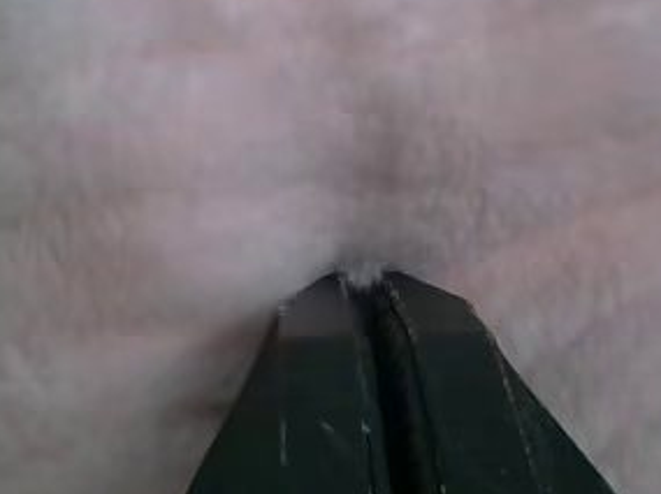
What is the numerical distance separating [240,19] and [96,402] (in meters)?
0.042

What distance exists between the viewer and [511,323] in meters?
0.098

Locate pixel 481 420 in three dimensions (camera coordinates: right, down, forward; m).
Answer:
(0.011, 0.013, 0.070)

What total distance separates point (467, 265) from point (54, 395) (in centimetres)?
4.4

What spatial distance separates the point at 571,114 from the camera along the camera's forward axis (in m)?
0.106

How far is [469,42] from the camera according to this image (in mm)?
103

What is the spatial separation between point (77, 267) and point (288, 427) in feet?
0.104

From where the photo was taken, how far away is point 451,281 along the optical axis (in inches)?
3.86

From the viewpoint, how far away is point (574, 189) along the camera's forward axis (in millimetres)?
104

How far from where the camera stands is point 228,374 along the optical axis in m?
0.088

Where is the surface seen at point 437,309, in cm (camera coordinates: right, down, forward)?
(0.9, 0.6, 8.3)

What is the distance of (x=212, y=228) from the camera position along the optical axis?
92mm

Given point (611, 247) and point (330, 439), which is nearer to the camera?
point (330, 439)

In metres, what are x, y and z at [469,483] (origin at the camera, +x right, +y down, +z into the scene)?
(0.010, 0.017, 0.066)

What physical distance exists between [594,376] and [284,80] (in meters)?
0.044

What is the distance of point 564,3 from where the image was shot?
108mm

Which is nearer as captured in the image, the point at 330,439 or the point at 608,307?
the point at 330,439

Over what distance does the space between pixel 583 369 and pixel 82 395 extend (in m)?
0.050

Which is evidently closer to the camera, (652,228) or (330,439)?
(330,439)

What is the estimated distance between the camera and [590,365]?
9.5cm

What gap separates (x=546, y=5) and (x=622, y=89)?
0.044 ft
